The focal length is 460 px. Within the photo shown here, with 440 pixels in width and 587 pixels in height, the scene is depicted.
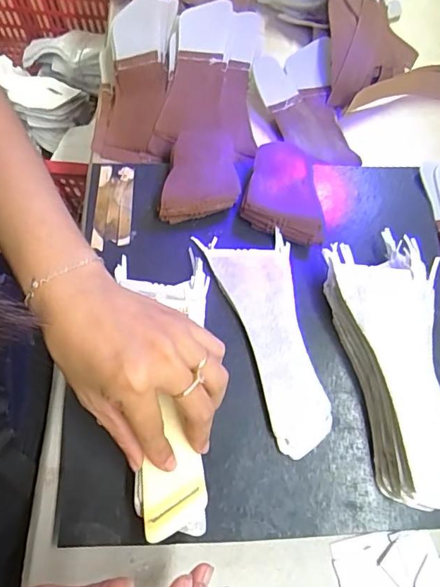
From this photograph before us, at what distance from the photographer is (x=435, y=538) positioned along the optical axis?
0.340 meters

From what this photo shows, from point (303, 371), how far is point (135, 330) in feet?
0.475

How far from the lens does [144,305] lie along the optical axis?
28.8 cm

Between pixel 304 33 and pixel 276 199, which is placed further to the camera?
pixel 304 33

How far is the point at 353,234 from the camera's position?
1.343ft

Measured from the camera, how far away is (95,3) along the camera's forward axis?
0.839m

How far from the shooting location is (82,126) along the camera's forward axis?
2.627 ft

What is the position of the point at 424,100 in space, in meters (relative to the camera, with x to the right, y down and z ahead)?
(0.212, -0.200, 0.480)

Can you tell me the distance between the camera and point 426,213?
1.367 ft

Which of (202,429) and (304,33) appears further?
(304,33)

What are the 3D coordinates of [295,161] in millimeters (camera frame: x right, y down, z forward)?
(64, -113, 396)

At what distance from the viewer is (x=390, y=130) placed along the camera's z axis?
481 millimetres

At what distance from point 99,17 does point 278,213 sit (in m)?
0.715

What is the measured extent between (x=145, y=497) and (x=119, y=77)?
0.375 meters

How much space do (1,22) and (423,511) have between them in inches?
41.61

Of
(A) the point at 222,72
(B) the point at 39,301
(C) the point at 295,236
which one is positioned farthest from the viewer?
(A) the point at 222,72

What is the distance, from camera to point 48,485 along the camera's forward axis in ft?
1.147

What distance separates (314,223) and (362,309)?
3.19 inches

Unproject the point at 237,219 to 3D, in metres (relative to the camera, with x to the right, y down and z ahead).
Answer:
(0.015, -0.064, 0.402)

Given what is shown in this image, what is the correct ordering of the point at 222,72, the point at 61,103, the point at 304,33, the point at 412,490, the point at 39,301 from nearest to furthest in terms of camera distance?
the point at 39,301 < the point at 412,490 < the point at 222,72 < the point at 304,33 < the point at 61,103

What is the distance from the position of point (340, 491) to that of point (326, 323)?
0.125 meters

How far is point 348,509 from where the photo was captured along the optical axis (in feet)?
1.078
